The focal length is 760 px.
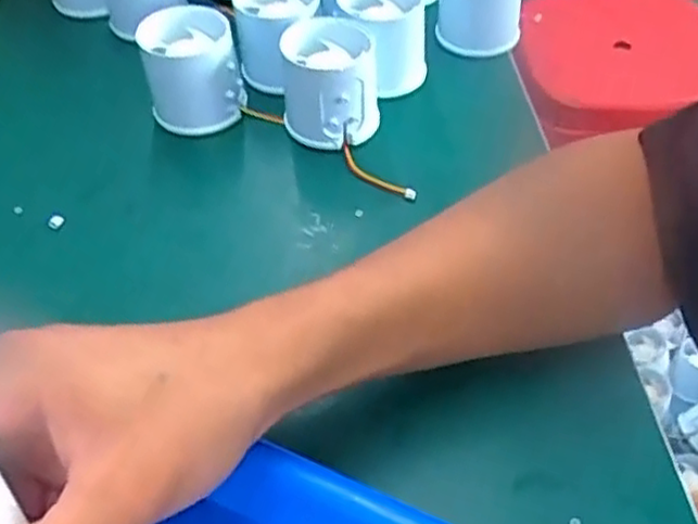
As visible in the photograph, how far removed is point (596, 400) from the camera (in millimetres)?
310

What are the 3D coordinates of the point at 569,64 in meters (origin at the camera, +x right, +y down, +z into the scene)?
(0.302, -0.271, 1.043)

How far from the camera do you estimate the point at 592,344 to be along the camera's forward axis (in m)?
0.323

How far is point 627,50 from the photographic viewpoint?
984 millimetres

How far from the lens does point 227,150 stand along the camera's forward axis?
1.478 feet

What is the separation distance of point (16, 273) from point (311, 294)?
7.69 inches

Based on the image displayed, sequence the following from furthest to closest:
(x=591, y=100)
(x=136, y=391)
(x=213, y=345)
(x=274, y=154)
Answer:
1. (x=591, y=100)
2. (x=274, y=154)
3. (x=213, y=345)
4. (x=136, y=391)

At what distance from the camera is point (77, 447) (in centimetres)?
22.1

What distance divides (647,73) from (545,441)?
0.832 metres

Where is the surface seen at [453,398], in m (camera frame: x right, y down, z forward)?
(0.043, 0.056, 0.310)

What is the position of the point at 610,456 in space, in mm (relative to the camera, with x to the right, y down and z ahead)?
(105, 78, 298)

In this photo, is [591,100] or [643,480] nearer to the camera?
[643,480]

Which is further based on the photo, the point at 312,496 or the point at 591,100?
the point at 591,100

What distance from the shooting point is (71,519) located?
0.689ft

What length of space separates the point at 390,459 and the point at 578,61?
85.8cm

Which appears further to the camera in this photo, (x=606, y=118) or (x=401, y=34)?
(x=606, y=118)

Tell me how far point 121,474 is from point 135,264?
19.7cm

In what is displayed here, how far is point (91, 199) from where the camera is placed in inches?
16.42

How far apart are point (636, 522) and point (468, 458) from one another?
0.223 feet

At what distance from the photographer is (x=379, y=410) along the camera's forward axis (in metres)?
0.314

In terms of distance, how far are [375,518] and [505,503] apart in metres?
0.058

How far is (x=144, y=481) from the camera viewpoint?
0.220 metres

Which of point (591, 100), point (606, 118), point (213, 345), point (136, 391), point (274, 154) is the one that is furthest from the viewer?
point (591, 100)
